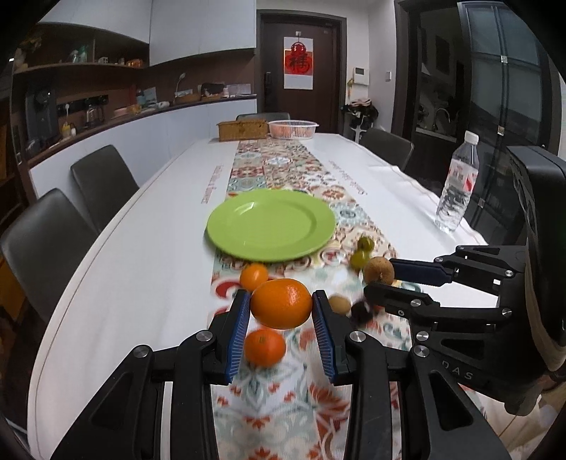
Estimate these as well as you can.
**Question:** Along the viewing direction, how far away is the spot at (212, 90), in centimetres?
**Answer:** 170.9 cm

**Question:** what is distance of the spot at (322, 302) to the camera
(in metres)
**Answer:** 0.106 m

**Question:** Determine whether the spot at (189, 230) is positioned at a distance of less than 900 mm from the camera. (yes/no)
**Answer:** Yes

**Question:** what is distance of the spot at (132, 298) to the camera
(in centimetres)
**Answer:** 24.9 cm

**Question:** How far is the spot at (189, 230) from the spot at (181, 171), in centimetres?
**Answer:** 40.0 cm

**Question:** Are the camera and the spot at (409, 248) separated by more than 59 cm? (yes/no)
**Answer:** No

